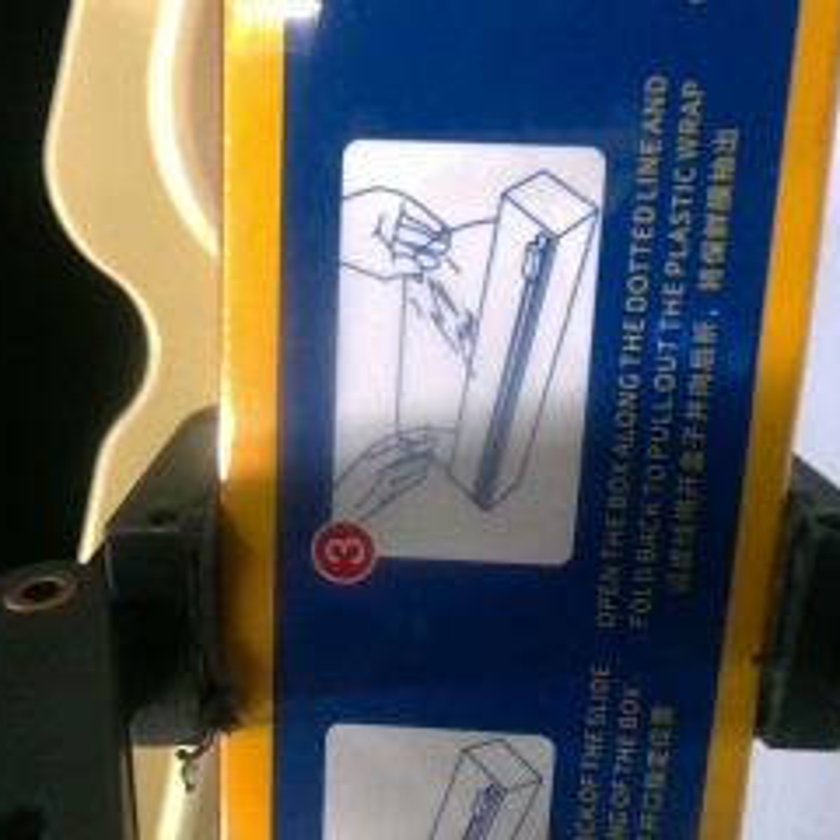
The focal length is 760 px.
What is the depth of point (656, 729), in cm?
7.8
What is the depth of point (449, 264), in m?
0.072
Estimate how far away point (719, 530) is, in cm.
7.4
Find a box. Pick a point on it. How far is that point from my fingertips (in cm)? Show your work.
Where the fingertips would meet: at (444, 463), depth ≈ 11.2 cm
Box: at (526, 169), depth ≈ 7.0 cm
Ahead = object depth − fingertip depth = 7.0 − 11.2 = -4.2 cm
Right of the fingertips ≈ 0.4 cm
Down from the fingertips ≈ -2.9 cm
Total distance = √(ahead² + right² + down²) = √((-4.2)² + 0.4² + (-2.9)²) = 5.1 cm
